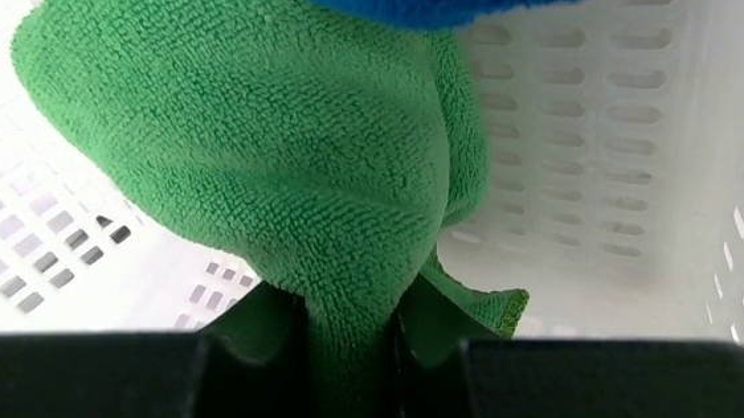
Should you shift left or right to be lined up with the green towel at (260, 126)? left
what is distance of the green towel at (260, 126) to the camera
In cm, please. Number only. 10
